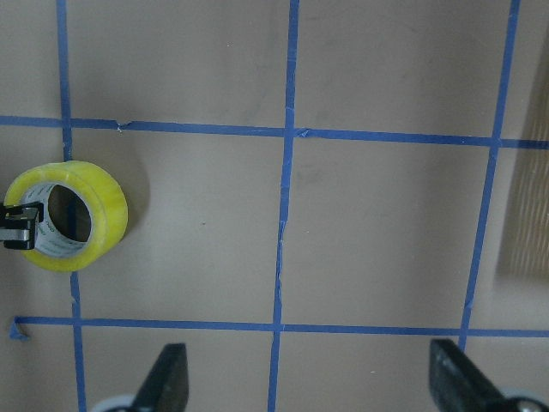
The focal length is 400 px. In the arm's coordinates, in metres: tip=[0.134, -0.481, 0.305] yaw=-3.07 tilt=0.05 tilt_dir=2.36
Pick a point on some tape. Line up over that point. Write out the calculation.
Tape: at (60, 253)
Spot straight below the gripper: (279, 217)
Offset right in the image ≈ -0.237 m
Offset up in the image ≈ -0.027 m
Image right, in the arm's axes = (cos(yaw), sin(yaw)) = (cos(-3.07), sin(-3.07)) = (-0.997, -0.072)
Image up, in the arm's axes = (-sin(yaw), cos(yaw)) = (0.072, -0.997)
Move = offset right × image right + offset up × image up = -0.237 × (-0.997, -0.072) + (-0.027) × (0.072, -0.997) = (0.234, 0.044) m
Target = tip + move = (0.134, -0.481) + (0.234, 0.044) = (0.368, -0.437) m
Distance to move = √(0.234² + 0.044²) = 0.238 m
Lined up to begin with (within 0.02 m)? 0.238 ≥ 0.02, so no
